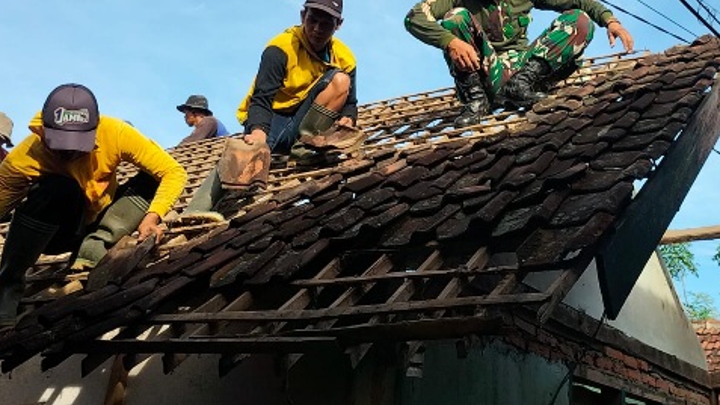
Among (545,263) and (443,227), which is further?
(443,227)

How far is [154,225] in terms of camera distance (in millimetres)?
5078

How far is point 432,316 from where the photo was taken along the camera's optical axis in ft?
10.8

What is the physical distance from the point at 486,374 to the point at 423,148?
1744 mm

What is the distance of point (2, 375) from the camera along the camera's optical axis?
218 inches

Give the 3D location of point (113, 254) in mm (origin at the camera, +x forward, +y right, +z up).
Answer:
(5048, -1459, -308)

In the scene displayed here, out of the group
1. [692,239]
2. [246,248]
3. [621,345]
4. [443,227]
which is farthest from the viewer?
[692,239]

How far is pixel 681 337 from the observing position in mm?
7706

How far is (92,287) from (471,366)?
215 cm

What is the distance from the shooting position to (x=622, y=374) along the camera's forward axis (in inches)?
245

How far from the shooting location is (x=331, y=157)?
20.3ft

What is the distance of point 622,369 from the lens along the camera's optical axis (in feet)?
20.5

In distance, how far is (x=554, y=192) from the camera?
3.89 meters

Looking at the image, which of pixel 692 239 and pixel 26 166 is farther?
pixel 692 239

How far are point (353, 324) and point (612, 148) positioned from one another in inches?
71.2

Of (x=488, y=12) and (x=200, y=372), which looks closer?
(x=200, y=372)

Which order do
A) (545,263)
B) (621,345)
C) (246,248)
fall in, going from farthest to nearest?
(621,345) → (246,248) → (545,263)

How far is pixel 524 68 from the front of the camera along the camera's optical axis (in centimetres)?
645

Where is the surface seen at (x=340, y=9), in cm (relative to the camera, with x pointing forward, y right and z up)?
(646, -15, 150)

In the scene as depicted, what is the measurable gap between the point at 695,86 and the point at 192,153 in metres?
5.80

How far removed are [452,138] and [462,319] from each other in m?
3.08

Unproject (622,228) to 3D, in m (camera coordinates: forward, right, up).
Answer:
(3.73, 1.19, -0.12)

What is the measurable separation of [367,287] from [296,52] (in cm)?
353
